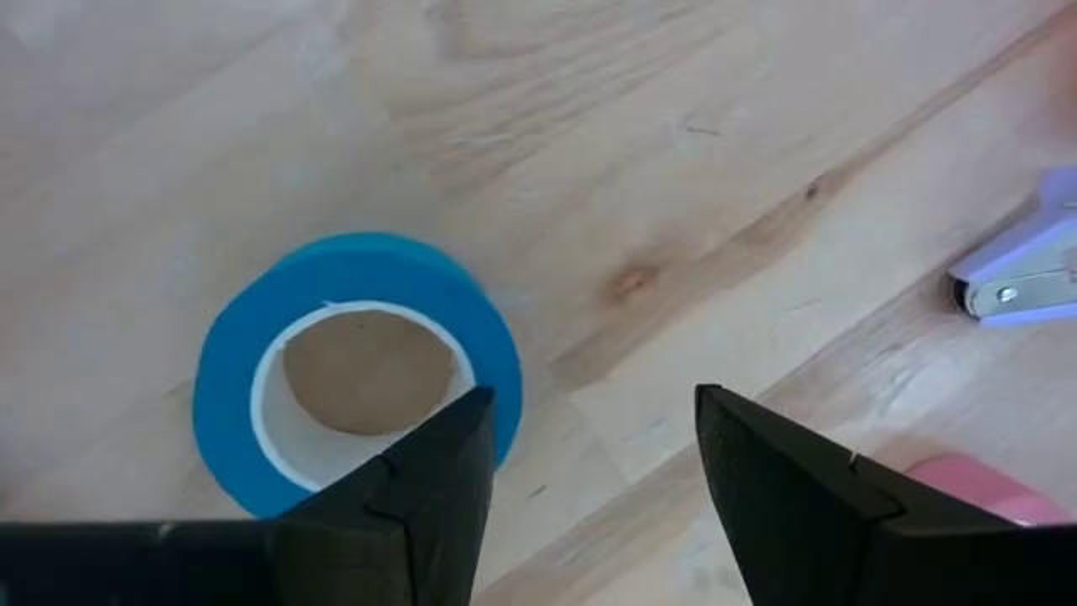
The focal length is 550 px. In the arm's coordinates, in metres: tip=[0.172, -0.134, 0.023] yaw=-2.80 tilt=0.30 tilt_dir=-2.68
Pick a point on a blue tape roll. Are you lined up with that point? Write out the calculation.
Blue tape roll: at (382, 268)
Going straight down, the gripper lands at: (549, 350)
Offset right in the picture ≈ -0.037 m
Offset up in the picture ≈ 0.029 m
Picture right, in the arm's axes = (cos(yaw), sin(yaw)) = (cos(-2.80), sin(-2.80)) = (-0.942, -0.335)
Picture up, in the arm's axes = (-sin(yaw), cos(yaw)) = (0.335, -0.942)
Move = offset right × picture right + offset up × picture up = -0.037 × (-0.942, -0.335) + 0.029 × (0.335, -0.942) = (0.045, -0.015) m
New position = tip + move = (0.172, -0.134) + (0.045, -0.015) = (0.217, -0.149) m
Distance to move = √(0.045² + (-0.015)²) = 0.047 m
Lined up (within 0.02 m)? 0.047 ≥ 0.02, so no
